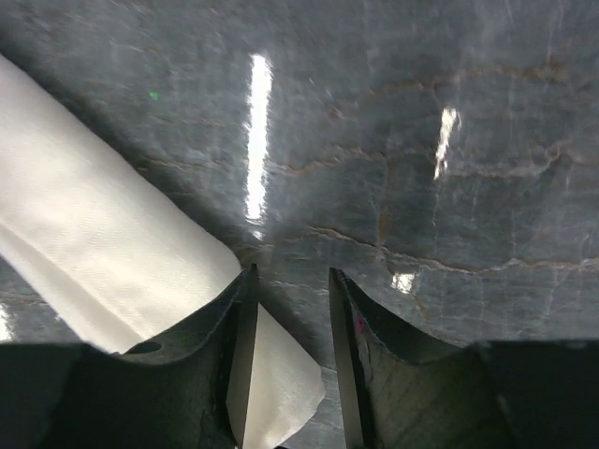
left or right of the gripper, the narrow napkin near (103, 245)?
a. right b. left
b.
